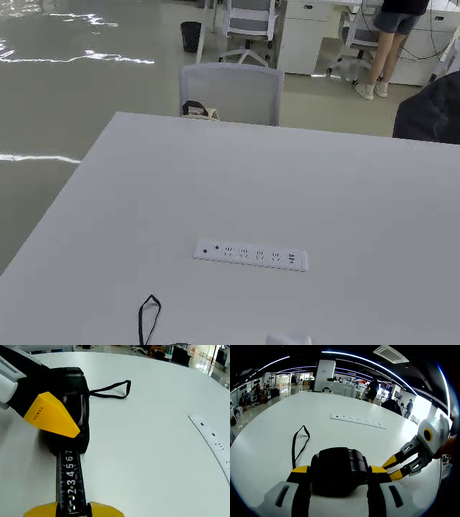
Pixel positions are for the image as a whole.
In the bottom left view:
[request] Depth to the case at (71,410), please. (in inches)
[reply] 5.3
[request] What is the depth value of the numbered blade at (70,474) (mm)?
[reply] 129
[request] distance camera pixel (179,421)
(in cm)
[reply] 26.6
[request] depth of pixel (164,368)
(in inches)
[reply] 21.2
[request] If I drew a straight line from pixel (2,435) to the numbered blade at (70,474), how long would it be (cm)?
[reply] 12.5
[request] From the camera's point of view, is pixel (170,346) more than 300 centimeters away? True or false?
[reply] True
